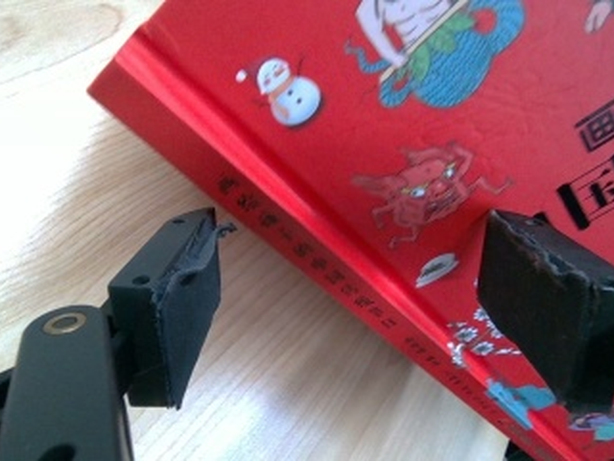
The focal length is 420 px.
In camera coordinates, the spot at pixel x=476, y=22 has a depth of 8.0 centimetres.
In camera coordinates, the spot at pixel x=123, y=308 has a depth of 6.8 centimetres.
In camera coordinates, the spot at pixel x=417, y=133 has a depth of 8.9 centimetres.
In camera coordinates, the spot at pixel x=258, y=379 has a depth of 18.6 centimetres.
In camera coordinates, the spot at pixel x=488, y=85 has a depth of 8.5 centimetres.
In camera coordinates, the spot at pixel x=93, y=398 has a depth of 5.2 centimetres.
